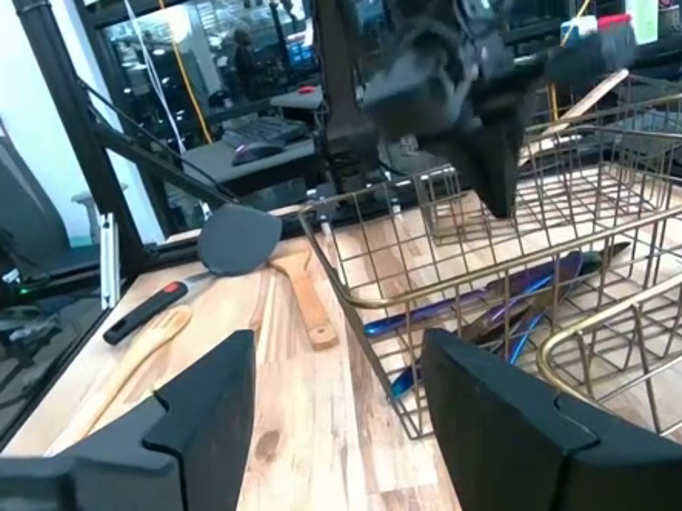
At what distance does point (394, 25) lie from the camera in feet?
1.021

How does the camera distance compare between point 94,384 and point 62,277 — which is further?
point 62,277

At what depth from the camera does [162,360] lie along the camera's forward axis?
1.642ft

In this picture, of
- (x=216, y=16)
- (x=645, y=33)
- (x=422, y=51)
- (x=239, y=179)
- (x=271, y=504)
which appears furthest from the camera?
(x=216, y=16)

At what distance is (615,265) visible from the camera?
474mm

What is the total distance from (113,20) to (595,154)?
375.5 cm

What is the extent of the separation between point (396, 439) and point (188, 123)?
3813mm

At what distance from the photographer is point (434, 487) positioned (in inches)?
11.46

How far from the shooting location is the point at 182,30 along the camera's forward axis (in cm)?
361.6

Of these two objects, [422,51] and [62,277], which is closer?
[422,51]

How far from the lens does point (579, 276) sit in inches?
18.29

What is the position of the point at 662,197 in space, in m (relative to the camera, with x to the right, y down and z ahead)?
(0.358, -0.064, 0.586)

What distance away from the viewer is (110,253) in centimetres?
72.1

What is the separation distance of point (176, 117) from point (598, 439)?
4.044 metres

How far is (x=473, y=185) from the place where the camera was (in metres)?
0.354

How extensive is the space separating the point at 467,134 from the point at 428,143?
0.085 feet

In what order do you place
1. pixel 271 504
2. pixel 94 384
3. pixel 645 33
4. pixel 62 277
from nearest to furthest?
1. pixel 271 504
2. pixel 94 384
3. pixel 62 277
4. pixel 645 33

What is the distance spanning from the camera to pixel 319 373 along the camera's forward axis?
42.1 centimetres

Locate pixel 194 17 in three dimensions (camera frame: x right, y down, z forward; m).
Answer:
(-1.089, -1.764, 3.613)

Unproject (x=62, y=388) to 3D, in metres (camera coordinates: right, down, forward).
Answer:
(-0.291, 0.139, 0.491)

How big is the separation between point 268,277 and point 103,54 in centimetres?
366.0

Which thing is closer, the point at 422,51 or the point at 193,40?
the point at 422,51

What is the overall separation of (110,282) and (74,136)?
0.713ft
